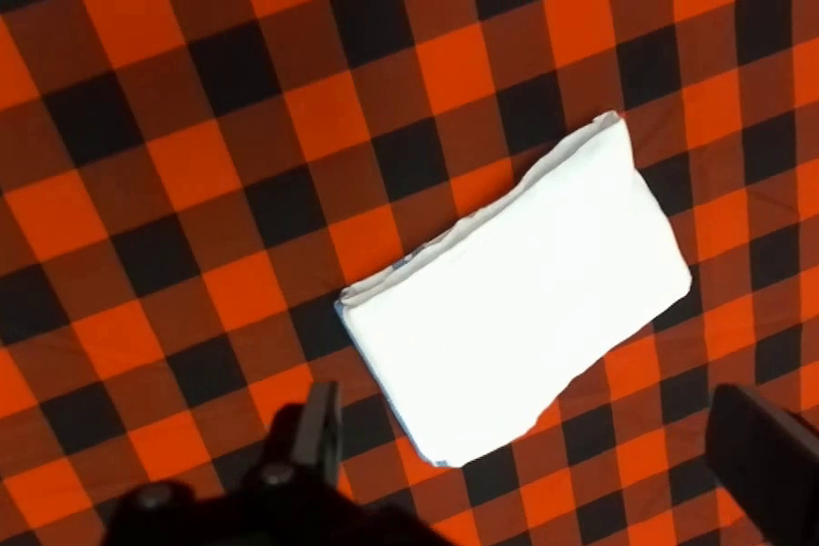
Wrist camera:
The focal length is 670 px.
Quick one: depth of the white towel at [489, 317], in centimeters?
Around 44.2 centimeters.

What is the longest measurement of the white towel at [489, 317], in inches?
Around 8.6 inches.

